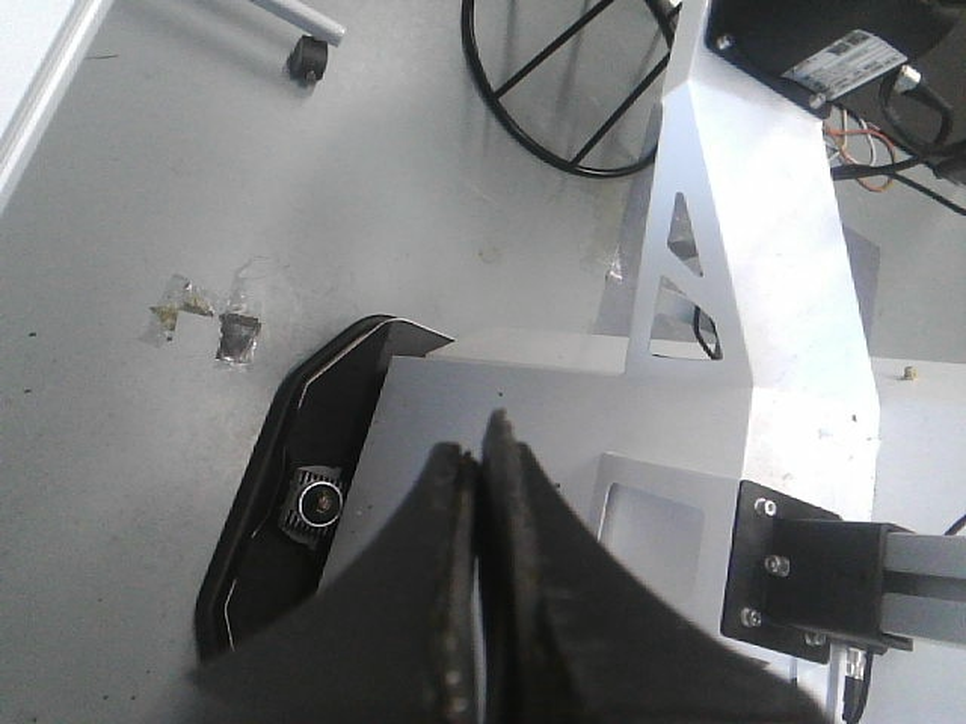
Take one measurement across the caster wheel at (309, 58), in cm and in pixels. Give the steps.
Actual size ≈ 6.7 cm
Endpoints: (298, 81), (318, 40)
Size in pixels = √((318 − 298)² + (81 − 40)²) = 46 px
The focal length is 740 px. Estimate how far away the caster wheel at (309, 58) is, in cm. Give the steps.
Distance from the camera = focal length × actual size ÷ size in pixels = 740 × 6.7 ÷ 46 = 107.8 cm
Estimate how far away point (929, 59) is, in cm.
40.5
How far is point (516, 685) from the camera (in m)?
0.073
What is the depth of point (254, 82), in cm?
110.2
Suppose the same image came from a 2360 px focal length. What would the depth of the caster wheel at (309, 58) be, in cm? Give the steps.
Distance from the camera = focal length × actual size ÷ size in pixels = 2360 × 6.7 ÷ 46 = 343.7 cm
